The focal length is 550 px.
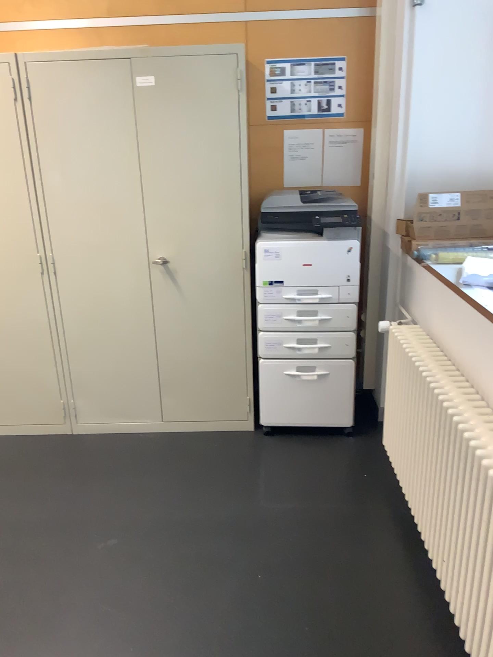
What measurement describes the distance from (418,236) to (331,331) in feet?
1.99

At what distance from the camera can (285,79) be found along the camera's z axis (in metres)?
2.88

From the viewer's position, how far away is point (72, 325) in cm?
282

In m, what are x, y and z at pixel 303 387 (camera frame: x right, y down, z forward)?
(0.30, 0.34, 2.81)

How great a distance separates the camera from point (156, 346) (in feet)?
9.32

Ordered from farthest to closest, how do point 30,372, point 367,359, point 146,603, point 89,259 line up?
point 367,359
point 30,372
point 89,259
point 146,603

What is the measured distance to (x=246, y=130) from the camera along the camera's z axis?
2.96 m

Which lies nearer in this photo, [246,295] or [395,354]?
[395,354]

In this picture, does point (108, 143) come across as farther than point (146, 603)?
Yes

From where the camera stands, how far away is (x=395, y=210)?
108 inches

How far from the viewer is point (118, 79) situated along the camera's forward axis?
243 centimetres

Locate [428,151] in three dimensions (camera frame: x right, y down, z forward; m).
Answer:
(0.87, -0.81, 2.60)

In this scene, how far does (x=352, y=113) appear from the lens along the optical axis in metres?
2.91

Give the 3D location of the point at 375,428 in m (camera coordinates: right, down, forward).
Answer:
(0.71, 0.59, 2.98)

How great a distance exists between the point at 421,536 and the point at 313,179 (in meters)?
1.92

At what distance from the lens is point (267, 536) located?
2.17 meters

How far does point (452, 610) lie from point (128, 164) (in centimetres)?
216

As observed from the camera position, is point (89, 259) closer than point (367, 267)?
Yes

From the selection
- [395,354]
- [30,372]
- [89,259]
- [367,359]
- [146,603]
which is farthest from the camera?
[367,359]

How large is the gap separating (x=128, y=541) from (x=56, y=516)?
378mm

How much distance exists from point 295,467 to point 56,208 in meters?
1.69

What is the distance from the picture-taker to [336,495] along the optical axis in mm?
2404

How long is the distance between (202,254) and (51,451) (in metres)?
1.28
